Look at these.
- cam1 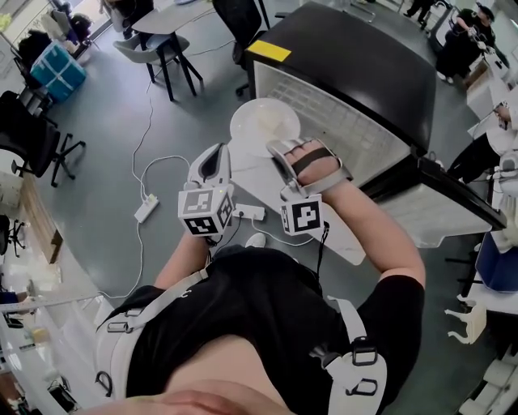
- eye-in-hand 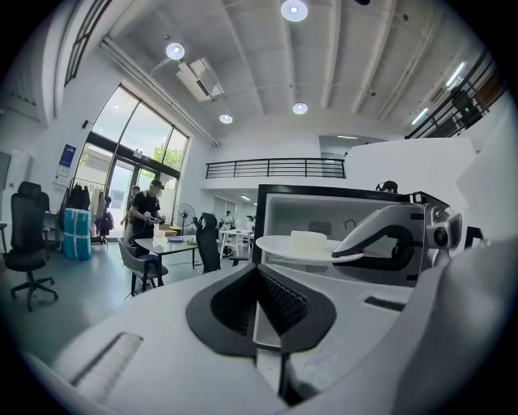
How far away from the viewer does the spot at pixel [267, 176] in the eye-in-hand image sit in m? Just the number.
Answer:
4.55
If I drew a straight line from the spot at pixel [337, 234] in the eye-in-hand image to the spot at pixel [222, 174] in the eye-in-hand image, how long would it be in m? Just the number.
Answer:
5.18
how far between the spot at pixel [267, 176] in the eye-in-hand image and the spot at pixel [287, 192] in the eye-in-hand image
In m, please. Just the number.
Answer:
4.41
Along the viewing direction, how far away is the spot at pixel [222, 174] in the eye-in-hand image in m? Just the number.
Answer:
5.03
